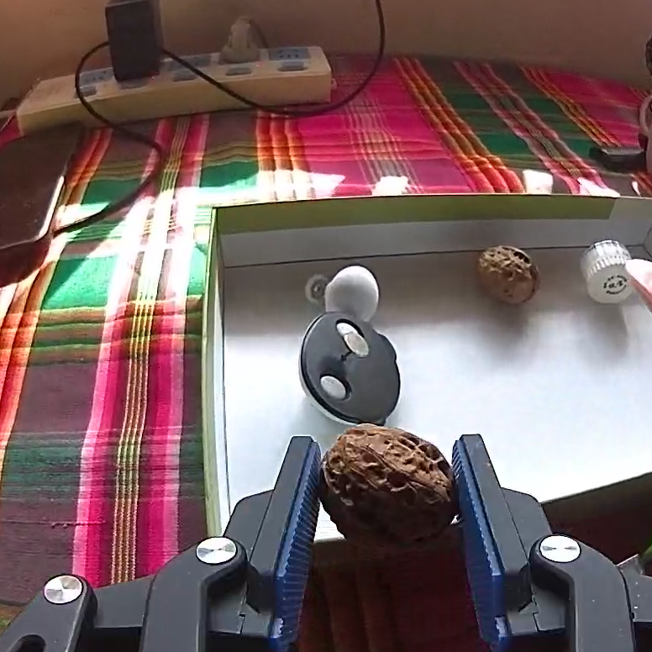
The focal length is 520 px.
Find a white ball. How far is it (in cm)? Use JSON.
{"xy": [353, 291], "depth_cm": 20.1}
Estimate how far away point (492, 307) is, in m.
0.233
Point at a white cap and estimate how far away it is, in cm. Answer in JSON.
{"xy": [605, 261], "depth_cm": 22.6}
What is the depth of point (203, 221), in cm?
25.7
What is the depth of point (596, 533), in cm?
16.2
